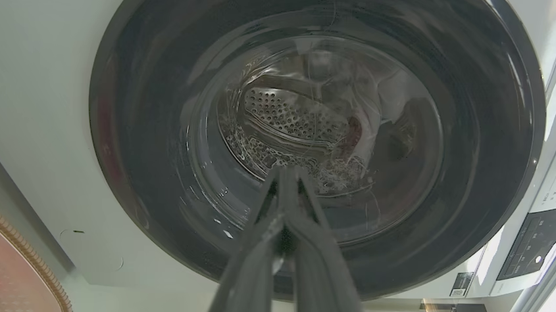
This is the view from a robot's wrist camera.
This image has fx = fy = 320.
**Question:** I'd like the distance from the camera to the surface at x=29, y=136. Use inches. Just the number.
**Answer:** 16.3

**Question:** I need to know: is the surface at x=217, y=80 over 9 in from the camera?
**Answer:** yes

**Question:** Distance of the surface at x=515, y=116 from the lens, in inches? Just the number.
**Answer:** 11.5

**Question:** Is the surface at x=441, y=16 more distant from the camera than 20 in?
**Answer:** no

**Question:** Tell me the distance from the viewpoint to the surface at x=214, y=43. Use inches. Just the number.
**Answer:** 12.5

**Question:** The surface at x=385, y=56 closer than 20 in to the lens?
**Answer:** yes

